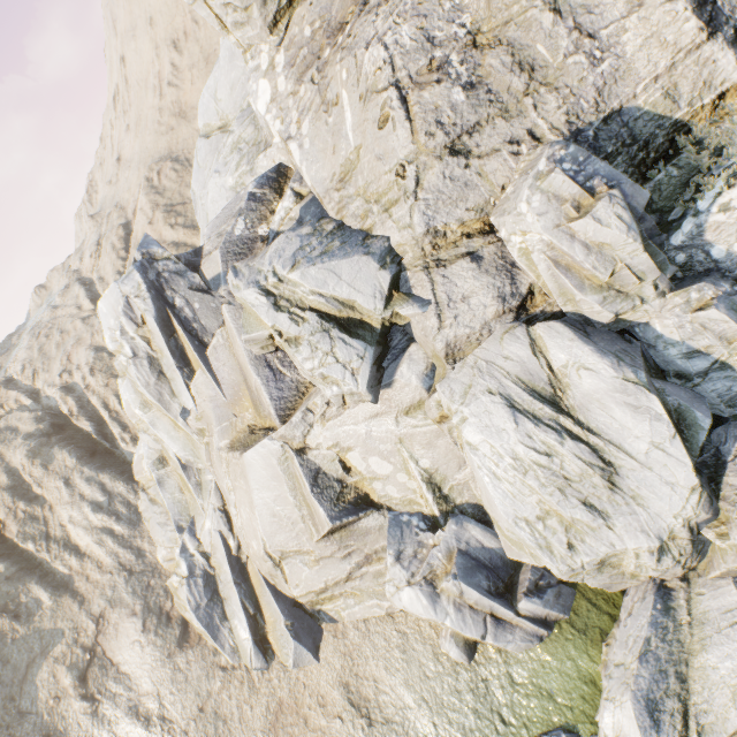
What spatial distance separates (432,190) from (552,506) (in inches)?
335

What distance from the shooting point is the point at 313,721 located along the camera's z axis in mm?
12406

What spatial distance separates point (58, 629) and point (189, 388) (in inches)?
574

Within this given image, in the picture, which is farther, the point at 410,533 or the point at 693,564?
the point at 410,533

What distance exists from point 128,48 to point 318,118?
4563 cm

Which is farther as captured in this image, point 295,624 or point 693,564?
point 295,624

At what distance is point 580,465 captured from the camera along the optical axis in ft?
27.5

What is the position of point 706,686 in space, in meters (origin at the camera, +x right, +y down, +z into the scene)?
(7.01, 6.60, 7.64)

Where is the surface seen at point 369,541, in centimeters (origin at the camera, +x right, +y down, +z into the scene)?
(2, 586, 1247)

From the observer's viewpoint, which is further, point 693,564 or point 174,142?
point 174,142

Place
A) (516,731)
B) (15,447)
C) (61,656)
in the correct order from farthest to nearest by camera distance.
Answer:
(15,447), (61,656), (516,731)

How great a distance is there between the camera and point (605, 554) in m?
8.33

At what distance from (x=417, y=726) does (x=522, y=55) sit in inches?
721

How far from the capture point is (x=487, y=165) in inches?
366

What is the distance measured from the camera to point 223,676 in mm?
14492

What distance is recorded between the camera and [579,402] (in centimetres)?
870

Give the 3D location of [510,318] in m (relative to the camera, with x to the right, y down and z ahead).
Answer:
(3.75, -1.32, 9.71)

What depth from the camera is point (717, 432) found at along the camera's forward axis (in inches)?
326

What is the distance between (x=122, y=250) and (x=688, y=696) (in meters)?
38.3

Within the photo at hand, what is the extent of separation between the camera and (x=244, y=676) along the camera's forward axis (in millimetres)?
14164

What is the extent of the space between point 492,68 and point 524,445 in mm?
9264

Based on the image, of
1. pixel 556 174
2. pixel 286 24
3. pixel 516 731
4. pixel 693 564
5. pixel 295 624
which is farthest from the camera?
pixel 295 624

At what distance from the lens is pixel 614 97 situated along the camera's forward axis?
838 cm
